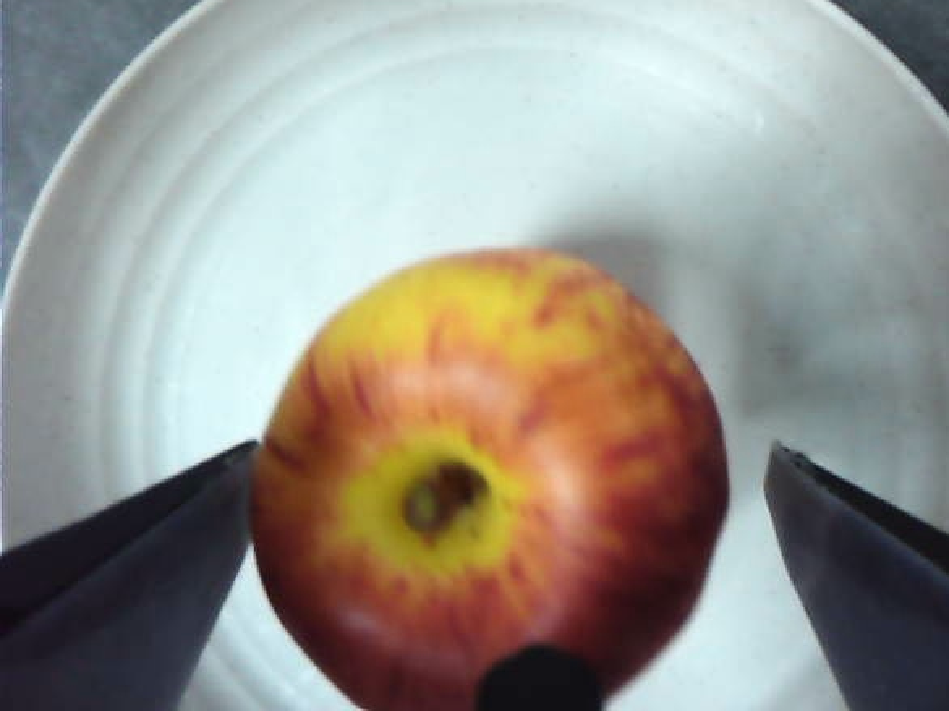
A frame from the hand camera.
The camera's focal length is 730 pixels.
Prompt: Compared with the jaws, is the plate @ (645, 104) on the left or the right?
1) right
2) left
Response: 1)

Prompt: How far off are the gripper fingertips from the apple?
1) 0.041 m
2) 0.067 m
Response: 1)

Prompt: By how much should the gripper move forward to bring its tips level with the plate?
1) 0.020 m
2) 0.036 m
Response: 2)

